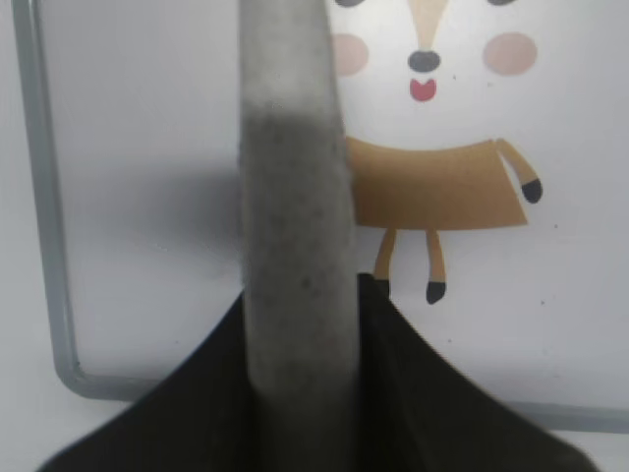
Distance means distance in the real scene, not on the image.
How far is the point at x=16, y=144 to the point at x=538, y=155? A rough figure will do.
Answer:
Around 15 cm, point to point.
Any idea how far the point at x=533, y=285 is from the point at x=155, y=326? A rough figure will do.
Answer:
Approximately 12 cm.
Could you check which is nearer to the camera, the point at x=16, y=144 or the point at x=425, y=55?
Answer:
The point at x=425, y=55 is nearer the lens.
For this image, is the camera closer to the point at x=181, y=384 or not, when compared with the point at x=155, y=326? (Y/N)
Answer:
Y
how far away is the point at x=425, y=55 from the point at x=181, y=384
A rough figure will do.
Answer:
That's roughly 10 cm.
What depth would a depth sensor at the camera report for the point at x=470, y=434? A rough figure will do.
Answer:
That's 6 cm.
